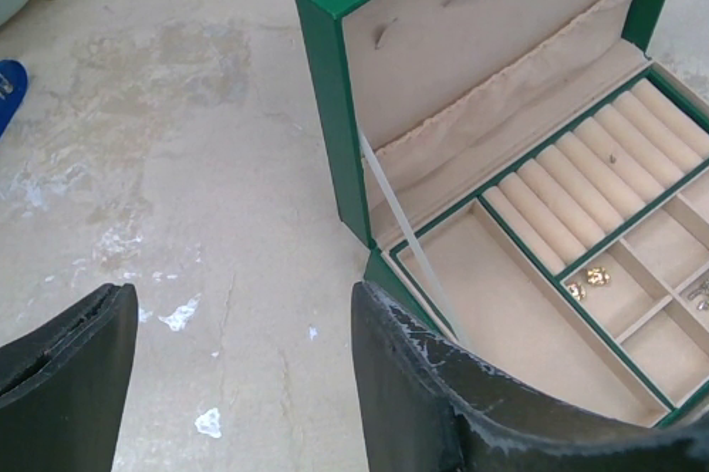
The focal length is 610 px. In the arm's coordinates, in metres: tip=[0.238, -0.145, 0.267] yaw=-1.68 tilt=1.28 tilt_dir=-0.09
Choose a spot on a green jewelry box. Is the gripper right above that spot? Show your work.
Green jewelry box: pixel (588, 231)
Where the gripper would land: (283, 410)
Error right in the image ≈ 0.179 m
Error up in the image ≈ 0.090 m
Image right, in the arm's axes = (cos(yaw), sin(yaw)) = (cos(-1.68), sin(-1.68)) = (-0.109, -0.994)
Image up, in the arm's axes = (-sin(yaw), cos(yaw)) = (0.994, -0.109)
Move = error right × image right + error up × image up = 0.179 × (-0.109, -0.994) + 0.090 × (0.994, -0.109) = (0.070, -0.188) m
New position = tip + move = (0.238, -0.145) + (0.070, -0.188) = (0.308, -0.333) m
Distance to move = √(0.070² + (-0.188)²) = 0.201 m
Lined up (within 0.02 m)? 0.201 ≥ 0.02, so no
